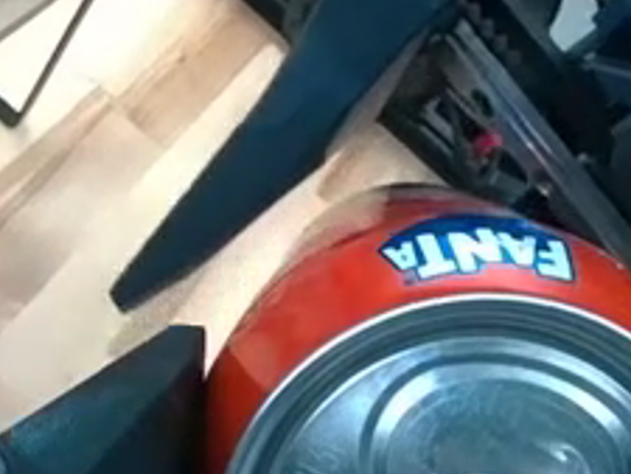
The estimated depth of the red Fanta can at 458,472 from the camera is 89 millimeters.
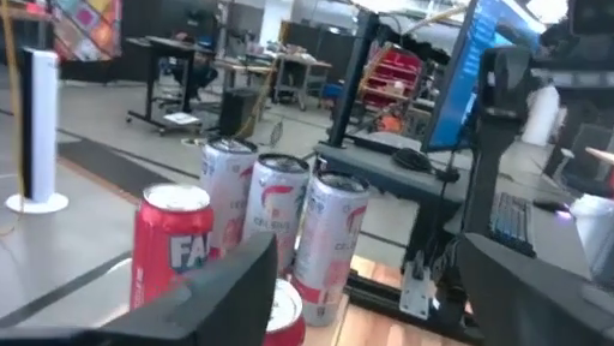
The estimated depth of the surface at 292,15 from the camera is 5371 millimeters.
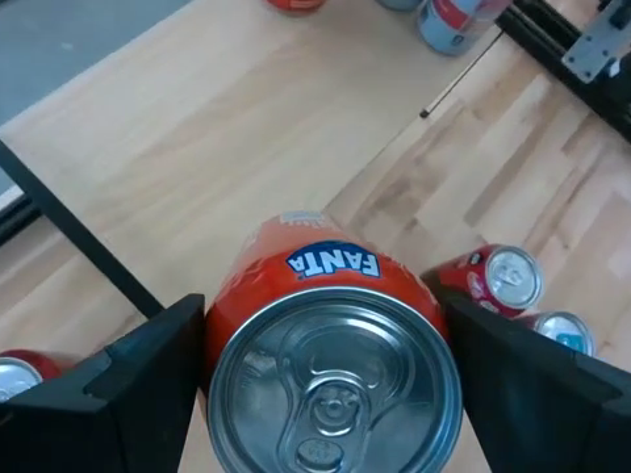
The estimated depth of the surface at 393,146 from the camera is 523 millimeters.
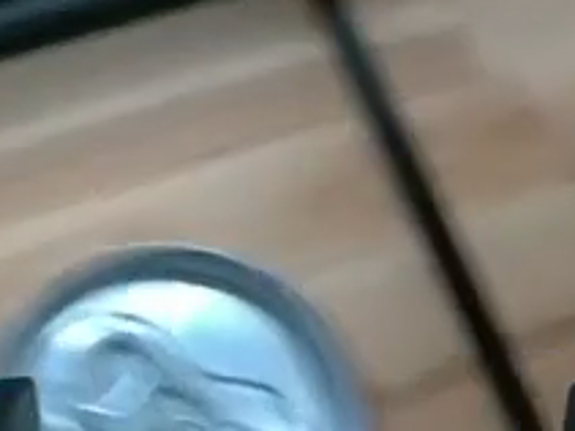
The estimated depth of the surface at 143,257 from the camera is 130 millimeters.
